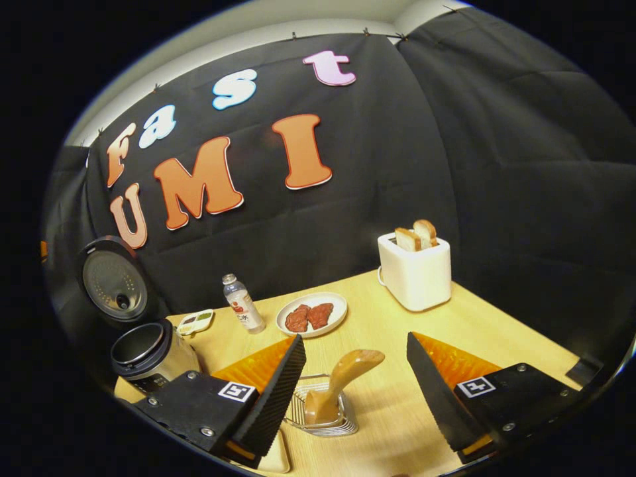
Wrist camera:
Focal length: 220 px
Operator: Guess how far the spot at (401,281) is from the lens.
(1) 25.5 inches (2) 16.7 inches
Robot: 2
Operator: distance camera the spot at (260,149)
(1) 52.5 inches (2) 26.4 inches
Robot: 2
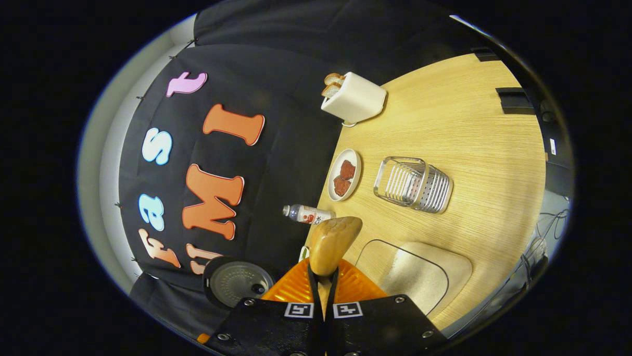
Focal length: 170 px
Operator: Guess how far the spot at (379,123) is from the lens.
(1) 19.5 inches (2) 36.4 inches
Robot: 1
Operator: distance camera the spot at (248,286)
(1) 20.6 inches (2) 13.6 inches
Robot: 2
